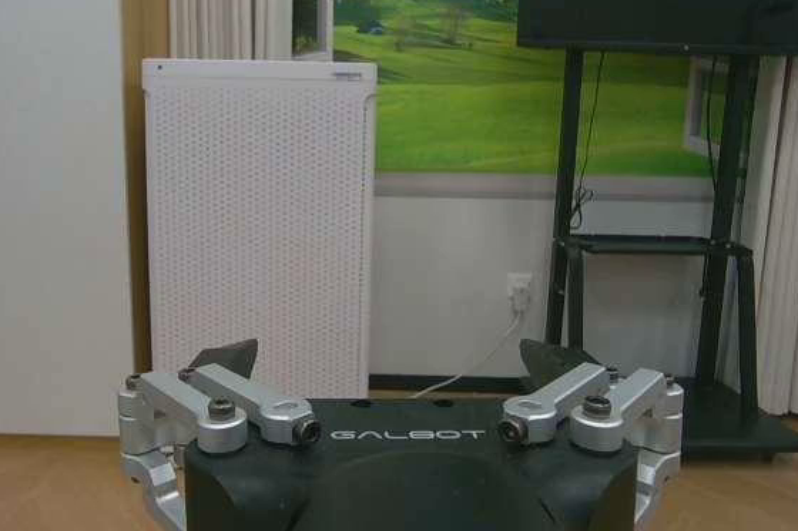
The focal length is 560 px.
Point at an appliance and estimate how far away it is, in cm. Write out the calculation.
Position in the image: (260, 227)
Endpoints: (149, 225), (371, 230)
Span in pixels = √((371 − 149)² + (230 − 225)²) = 222 px
True span ≈ 54.8 cm
Depth = focal length × true span / span in pixels = 560 × 54.8 / 222 = 138.2 cm
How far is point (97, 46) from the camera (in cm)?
134.6
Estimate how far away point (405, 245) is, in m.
1.921
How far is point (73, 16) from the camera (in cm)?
133.5
